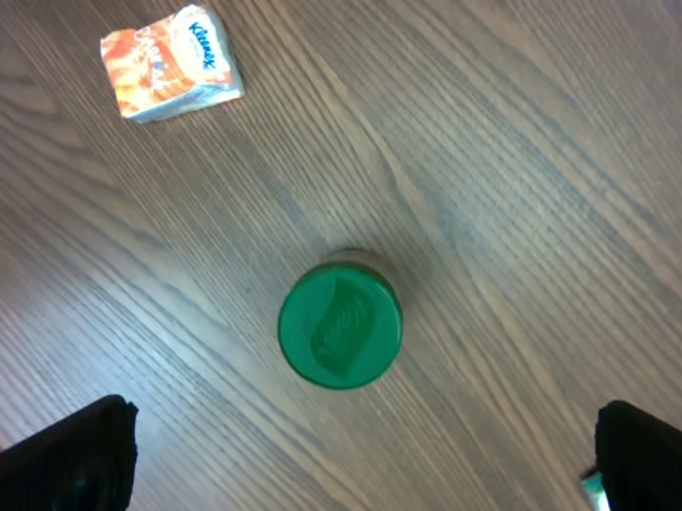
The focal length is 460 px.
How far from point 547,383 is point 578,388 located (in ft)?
0.074

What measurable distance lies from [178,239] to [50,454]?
0.268 metres

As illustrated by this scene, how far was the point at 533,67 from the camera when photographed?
0.294 metres

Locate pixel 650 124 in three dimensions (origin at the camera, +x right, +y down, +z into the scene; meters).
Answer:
(0.207, -0.088, 0.291)

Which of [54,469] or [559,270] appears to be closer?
[54,469]

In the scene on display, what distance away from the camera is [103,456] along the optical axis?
0.289ft

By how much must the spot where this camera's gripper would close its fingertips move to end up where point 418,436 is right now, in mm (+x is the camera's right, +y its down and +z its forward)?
(49, 96, 235)

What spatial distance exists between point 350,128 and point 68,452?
265 millimetres

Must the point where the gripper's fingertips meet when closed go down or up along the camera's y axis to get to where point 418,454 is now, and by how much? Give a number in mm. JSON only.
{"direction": "down", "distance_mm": 111}

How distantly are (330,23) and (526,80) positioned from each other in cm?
13.5

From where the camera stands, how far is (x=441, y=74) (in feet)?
0.987

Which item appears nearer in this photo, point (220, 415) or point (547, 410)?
point (547, 410)

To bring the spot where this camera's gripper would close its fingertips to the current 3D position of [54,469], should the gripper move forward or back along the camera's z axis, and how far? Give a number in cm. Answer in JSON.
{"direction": "back", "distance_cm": 1.9}

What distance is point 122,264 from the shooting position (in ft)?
1.105

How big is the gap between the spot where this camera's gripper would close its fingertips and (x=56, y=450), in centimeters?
5.5

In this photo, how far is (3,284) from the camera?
1.139 feet

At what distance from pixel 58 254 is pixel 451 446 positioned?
312 millimetres

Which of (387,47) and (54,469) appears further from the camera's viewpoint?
(387,47)

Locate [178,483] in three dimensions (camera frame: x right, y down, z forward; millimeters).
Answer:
(-120, 169, 351)

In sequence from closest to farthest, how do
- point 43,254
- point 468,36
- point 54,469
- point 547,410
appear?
1. point 54,469
2. point 468,36
3. point 547,410
4. point 43,254

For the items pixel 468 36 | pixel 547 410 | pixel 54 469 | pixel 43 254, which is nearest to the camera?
pixel 54 469

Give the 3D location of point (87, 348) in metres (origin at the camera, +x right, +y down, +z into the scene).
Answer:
(-0.182, 0.067, 0.346)

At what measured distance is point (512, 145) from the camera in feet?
0.988

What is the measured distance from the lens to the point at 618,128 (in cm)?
29.3

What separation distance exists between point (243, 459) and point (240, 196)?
0.191 meters

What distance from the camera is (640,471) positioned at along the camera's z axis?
76 millimetres

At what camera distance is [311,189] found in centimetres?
31.8
